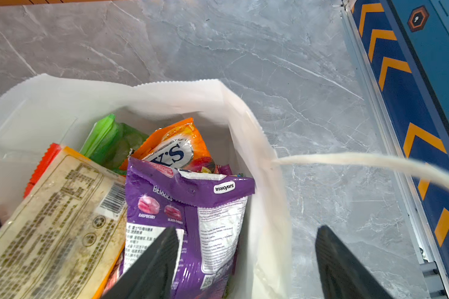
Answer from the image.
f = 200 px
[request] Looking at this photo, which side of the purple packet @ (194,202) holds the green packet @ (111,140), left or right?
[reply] left
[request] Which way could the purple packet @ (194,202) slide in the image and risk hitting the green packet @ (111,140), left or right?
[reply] left
